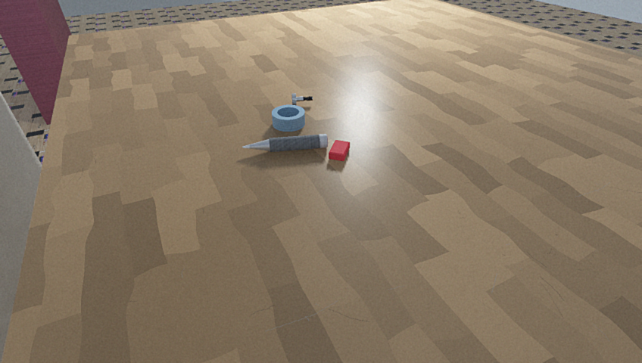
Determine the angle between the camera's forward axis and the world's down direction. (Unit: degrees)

53 degrees

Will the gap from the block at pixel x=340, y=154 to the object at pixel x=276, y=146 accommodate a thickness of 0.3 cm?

yes

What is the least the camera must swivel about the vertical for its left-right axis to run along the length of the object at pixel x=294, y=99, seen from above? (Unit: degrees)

7 degrees

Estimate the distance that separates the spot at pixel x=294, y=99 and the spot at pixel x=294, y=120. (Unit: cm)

7.7 cm

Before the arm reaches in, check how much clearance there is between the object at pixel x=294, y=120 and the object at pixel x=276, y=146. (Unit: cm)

3.8 cm

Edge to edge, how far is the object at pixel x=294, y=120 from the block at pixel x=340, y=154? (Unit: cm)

6.8 cm

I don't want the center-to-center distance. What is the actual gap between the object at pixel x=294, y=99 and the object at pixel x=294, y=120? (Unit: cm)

3.0 cm

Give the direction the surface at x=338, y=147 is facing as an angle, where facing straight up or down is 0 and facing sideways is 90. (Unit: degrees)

0 degrees

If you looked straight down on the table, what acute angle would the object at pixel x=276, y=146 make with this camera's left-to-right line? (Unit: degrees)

9 degrees

